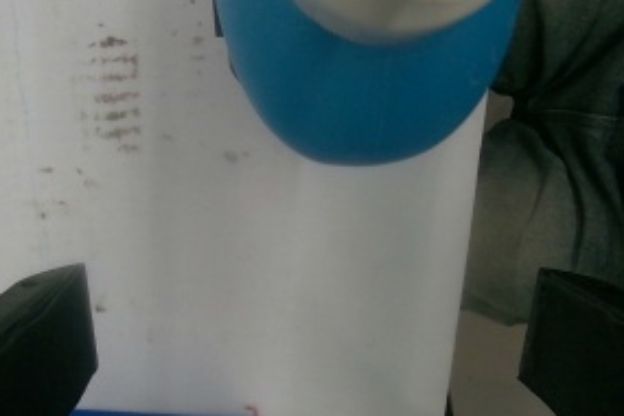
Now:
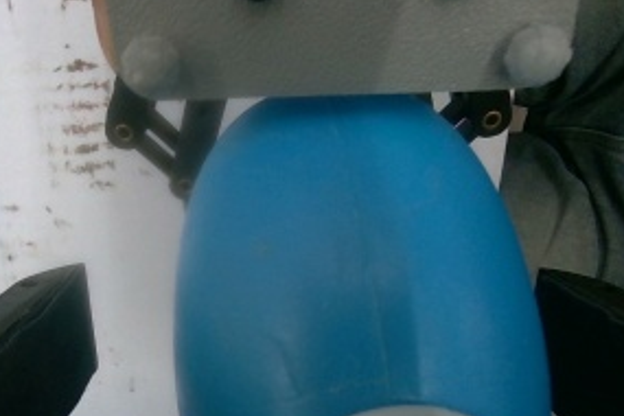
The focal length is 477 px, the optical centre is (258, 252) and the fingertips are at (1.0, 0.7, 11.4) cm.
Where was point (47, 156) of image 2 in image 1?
[79, 122]
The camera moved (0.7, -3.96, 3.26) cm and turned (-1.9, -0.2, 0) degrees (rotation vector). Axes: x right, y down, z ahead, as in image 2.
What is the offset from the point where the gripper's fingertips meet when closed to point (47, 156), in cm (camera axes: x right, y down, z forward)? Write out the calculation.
In image 1: (79, 122)
Lens distortion: small
Corrected for the turn = (79, 122) rotated by (1.9, 0.2, 0) degrees = (79, 105)
Shift in y = 105 - 156 = -51 px
Pixels from centre = 105 - 252 = -147 px
Depth = (focal length * move down - pixels from centre * move ahead) / shift = (477 * (-3.96) - (-147) * 3.26) / (-51) = (-1888.92 - (-479.22)) / (-51) = -1409.7 / (-51) = 27.6 cm
Right of the camera = (x - centre x) * depth / focal length = (47 - 258) * 27.6 / 477 = -12.2 cm
Down from the camera = (y - centre y) * depth / focal length = (156 - 252) * 27.6 / 477 = -5.6 cm
Offset = (right, down, depth) - fingertips = (-12.2, -5.6, 27.6) - (1.0, 0.7, 11.4) = (-13.2, -6.3, 16.2) cm
If I closed now, would that point be between the fingertips? no
